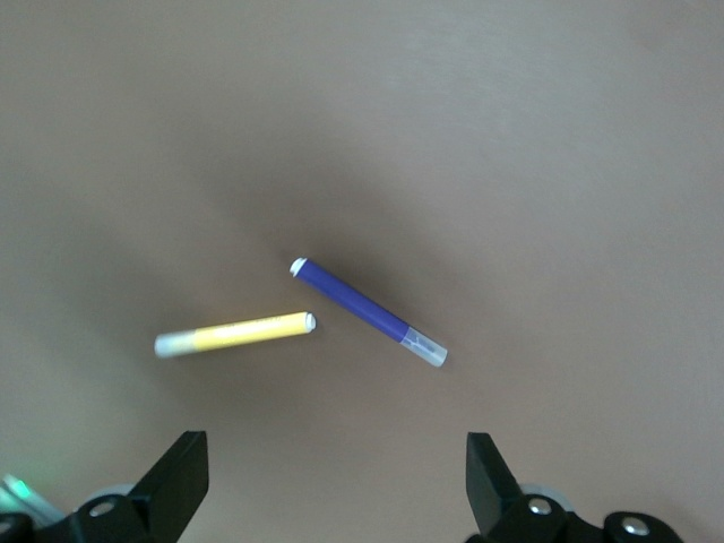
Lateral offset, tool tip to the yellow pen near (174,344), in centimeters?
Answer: 14.1 centimeters left
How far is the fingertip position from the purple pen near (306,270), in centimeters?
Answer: Around 17.0 centimeters
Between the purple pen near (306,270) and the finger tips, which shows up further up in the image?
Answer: The purple pen near (306,270)
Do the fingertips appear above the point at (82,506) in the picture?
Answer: Yes
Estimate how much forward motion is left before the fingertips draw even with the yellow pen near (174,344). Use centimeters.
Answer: Around 18.2 centimeters
